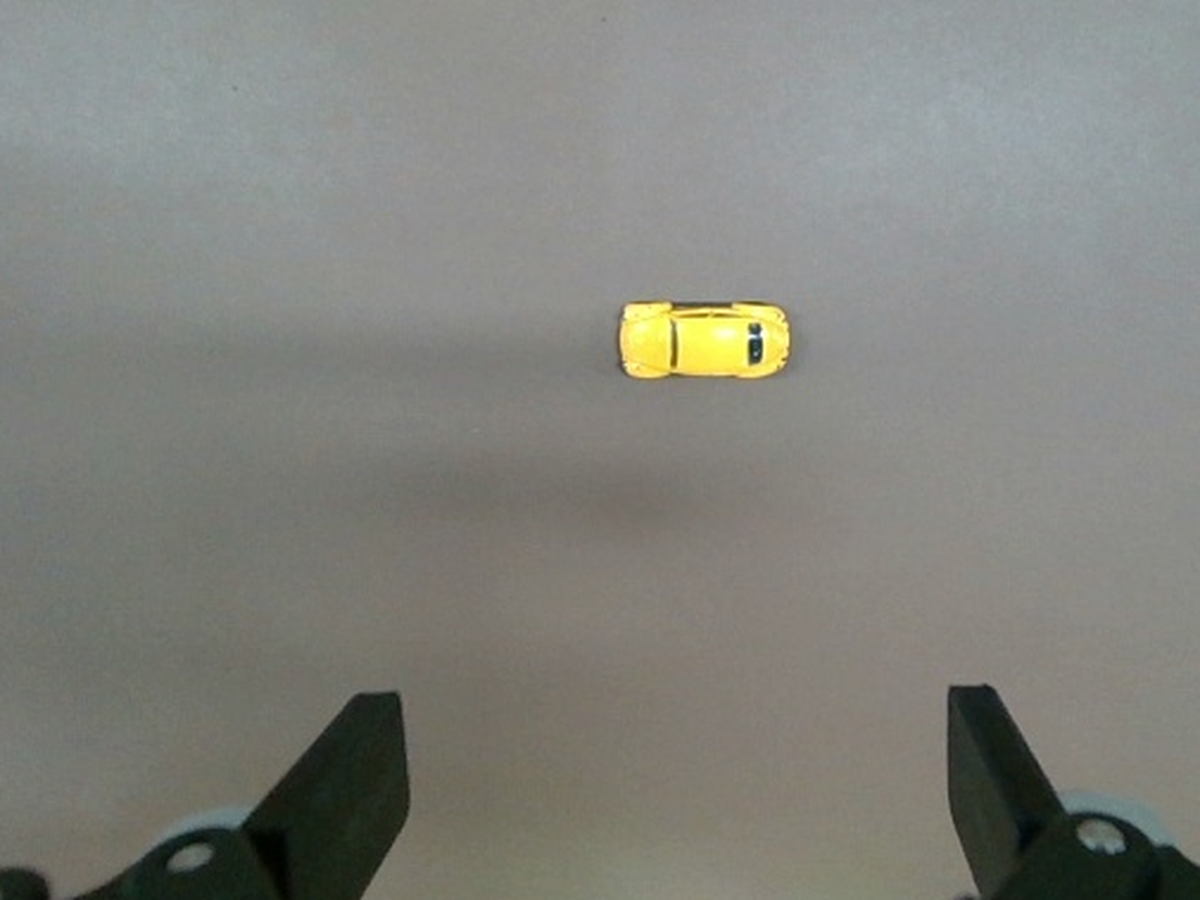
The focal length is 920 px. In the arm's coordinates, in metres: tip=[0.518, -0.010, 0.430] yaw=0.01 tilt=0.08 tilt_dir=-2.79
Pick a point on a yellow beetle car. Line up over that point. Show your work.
Yellow beetle car: at (737, 340)
Spot straight below the gripper: (767, 369)
Gap right in the picture ≈ -0.017 m
Gap up in the picture ≈ 0.019 m
Picture right, in the arm's axes = (cos(yaw), sin(yaw)) = (cos(0.01), sin(0.01)) = (1.000, 0.010)
Picture up, in the arm's axes = (-sin(yaw), cos(yaw)) = (-0.010, 1.000)
Move = gap right × picture right + gap up × picture up = -0.017 × (1.000, 0.010) + 0.019 × (-0.010, 1.000) = (-0.017, 0.019) m
Goal = tip + move = (0.518, -0.010) + (-0.017, 0.019) = (0.501, 0.009) m
Distance to move = √((-0.017)² + 0.019²) = 0.025 m
Lined up already (within 0.02 m)? 0.025 ≥ 0.02, so no
